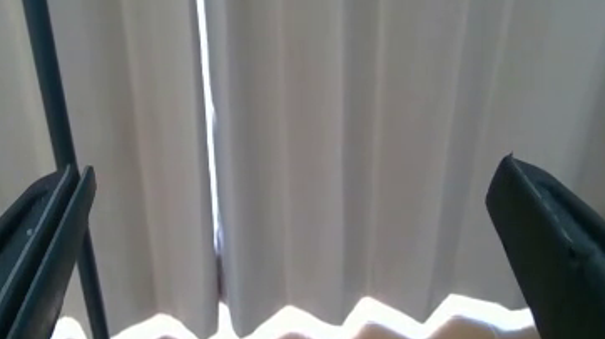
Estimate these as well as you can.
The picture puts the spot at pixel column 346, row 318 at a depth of 106.0 centimeters.
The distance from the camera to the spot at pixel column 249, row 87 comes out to 83.3 centimeters.
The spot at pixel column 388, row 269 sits 103.0 centimeters from the camera.
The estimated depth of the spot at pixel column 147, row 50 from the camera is 80.9 centimeters.
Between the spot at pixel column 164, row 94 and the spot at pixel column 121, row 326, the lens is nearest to the spot at pixel column 164, row 94.
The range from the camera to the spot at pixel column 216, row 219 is 93.5 centimeters.
